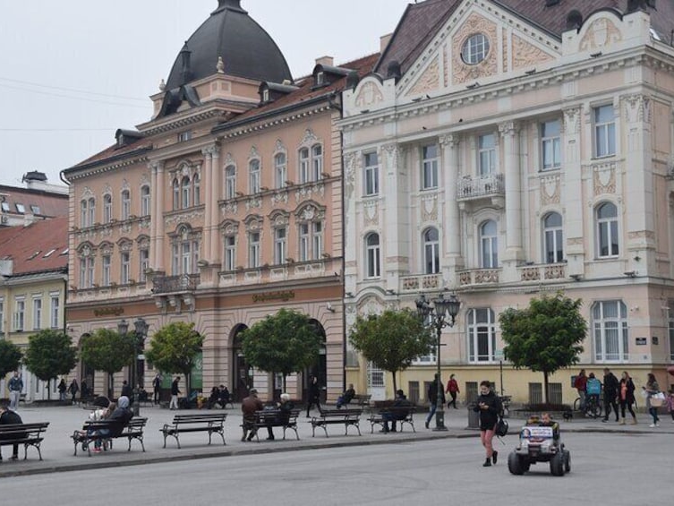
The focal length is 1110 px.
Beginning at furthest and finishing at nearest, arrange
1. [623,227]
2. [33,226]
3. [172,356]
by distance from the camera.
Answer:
[33,226] → [172,356] → [623,227]

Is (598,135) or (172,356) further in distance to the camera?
(172,356)

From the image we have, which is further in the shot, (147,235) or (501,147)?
(147,235)

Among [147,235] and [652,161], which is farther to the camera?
[147,235]

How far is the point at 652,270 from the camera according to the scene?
126 ft

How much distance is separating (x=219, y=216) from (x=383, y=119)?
11788 millimetres

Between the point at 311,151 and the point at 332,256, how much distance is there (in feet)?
16.8

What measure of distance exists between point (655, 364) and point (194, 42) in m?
31.8

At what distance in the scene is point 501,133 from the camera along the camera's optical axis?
142ft

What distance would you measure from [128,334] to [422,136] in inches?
702

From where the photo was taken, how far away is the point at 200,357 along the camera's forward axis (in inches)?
2172

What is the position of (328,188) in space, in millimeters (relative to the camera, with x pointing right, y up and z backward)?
(-400, 2873, -49686)

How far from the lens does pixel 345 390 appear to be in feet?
156

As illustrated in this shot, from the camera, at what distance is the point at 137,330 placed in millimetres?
40699

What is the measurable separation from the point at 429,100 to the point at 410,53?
408cm

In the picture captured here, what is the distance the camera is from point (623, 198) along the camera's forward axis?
39.2 m

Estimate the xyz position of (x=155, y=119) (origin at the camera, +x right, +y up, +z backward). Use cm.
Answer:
(-942, 691, -5768)

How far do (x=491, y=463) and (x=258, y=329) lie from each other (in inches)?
1031

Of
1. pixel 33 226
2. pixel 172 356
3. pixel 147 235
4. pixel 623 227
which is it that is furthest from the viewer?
pixel 33 226

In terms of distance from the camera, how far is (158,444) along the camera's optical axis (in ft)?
88.4

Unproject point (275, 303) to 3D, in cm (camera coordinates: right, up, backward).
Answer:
(-286, -232, -5156)

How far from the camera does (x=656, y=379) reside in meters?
38.2

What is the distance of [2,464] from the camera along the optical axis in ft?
70.9
